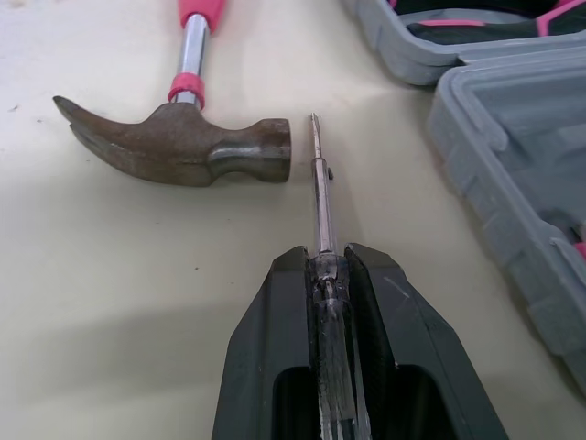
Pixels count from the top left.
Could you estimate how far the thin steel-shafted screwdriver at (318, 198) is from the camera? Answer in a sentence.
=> The camera is separated from the thin steel-shafted screwdriver at (318, 198) by 10.9 centimetres.
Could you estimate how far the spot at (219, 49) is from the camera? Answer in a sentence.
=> The camera is separated from the spot at (219, 49) by 14.1 centimetres.
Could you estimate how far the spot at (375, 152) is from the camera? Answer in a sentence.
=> The camera is separated from the spot at (375, 152) by 12.1 centimetres.
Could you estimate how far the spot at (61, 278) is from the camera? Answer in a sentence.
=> The camera is separated from the spot at (61, 278) by 9.5 centimetres.
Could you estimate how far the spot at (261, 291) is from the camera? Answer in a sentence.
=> The camera is separated from the spot at (261, 291) by 7.9 centimetres.
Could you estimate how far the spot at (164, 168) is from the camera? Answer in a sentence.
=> The camera is separated from the spot at (164, 168) by 10.7 centimetres.
